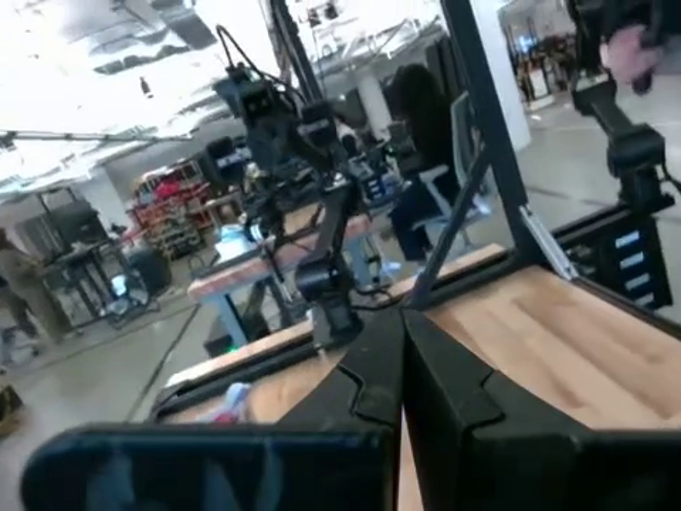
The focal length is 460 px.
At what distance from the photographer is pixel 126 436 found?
0.120 feet

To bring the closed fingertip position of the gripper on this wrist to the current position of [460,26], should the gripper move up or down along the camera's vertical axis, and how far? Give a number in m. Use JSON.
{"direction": "up", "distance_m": 0.387}

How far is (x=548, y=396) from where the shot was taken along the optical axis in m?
0.50

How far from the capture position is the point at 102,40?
437.0cm

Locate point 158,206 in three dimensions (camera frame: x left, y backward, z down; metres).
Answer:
(2.013, -5.175, -0.540)

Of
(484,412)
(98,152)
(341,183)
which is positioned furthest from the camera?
(98,152)

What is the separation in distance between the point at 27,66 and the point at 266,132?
16.101 ft

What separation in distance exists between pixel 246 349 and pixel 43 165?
4917 mm

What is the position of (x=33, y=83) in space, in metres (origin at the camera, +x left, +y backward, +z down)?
(2.885, -4.429, -1.620)

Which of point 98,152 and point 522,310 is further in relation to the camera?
point 98,152

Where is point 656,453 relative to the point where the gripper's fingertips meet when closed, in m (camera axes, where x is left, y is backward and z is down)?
(-0.009, 0.075, -0.005)

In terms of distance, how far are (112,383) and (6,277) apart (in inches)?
87.00

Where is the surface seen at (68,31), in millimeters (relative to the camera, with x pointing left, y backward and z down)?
(2498, -4325, -2057)

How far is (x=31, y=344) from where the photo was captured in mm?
5069

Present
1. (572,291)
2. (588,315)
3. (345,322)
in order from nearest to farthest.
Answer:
(588,315)
(572,291)
(345,322)

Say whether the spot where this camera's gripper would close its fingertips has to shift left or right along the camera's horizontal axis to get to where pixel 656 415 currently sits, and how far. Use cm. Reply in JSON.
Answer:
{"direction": "right", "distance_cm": 28.2}

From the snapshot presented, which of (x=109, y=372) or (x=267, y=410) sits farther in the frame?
(x=109, y=372)

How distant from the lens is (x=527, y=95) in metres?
4.90

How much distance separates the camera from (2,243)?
4978mm

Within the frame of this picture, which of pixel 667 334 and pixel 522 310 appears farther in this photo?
pixel 522 310

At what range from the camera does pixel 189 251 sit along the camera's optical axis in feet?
17.40

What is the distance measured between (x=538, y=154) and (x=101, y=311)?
17.151 ft

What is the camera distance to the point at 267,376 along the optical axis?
830mm

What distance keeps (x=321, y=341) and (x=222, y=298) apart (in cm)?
124.1

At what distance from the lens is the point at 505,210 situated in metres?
0.80

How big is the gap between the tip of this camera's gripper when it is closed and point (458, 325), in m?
0.65

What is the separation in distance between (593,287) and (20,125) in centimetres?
534.2
